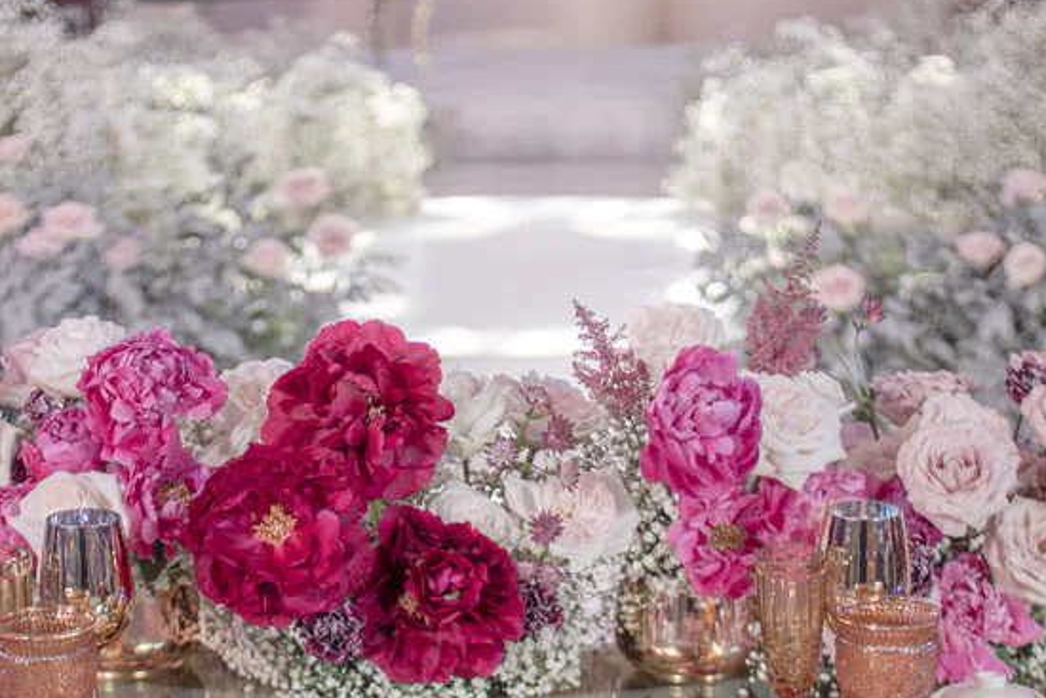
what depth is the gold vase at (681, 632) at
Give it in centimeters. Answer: 215.2 cm.
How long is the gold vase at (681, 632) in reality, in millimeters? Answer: 120 mm.
